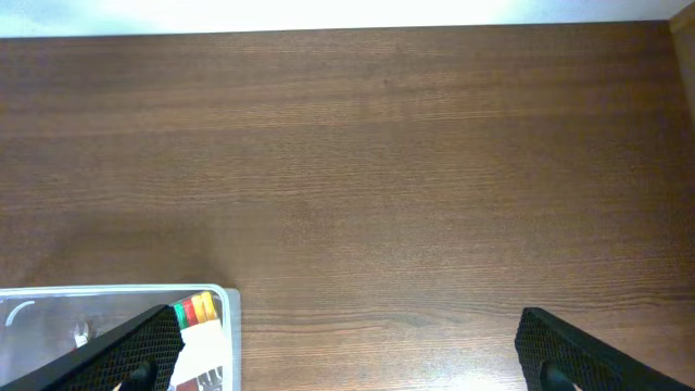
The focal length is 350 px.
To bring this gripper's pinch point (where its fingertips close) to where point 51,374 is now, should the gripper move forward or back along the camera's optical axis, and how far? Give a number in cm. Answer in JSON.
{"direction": "back", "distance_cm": 3.5}

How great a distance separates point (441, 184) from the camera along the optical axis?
0.485 m

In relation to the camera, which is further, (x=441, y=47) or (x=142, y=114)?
(x=441, y=47)

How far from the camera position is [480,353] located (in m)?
0.442

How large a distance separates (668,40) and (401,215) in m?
0.515

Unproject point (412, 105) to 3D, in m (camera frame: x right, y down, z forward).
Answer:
(0.098, -0.127, 0.507)

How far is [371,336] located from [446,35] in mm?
446

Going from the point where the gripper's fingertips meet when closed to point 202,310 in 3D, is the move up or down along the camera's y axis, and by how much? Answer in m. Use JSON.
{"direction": "down", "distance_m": 0.101}

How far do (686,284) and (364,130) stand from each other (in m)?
0.483

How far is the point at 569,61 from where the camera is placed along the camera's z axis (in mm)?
534

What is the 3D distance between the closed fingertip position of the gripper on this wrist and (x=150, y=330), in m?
0.047

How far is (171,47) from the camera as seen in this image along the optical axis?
50.9 cm

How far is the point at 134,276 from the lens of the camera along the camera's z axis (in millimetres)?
443

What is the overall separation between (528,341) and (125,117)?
0.548 metres

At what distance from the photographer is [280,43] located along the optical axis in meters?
0.518

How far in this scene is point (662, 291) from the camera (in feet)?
1.536

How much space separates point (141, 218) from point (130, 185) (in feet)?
0.161

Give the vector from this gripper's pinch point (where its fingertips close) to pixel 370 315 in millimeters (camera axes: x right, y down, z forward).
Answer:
(34, 119, 351)

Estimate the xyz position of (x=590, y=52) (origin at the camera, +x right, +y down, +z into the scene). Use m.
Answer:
(0.380, -0.219, 0.539)

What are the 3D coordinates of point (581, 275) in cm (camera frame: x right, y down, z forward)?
(31.8, 10.9, 46.8)

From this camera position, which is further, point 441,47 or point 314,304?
point 441,47

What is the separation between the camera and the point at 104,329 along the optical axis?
428mm

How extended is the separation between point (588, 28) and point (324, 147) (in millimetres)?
458

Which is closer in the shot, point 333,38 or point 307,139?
point 307,139

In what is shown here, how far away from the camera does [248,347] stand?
43.2 cm
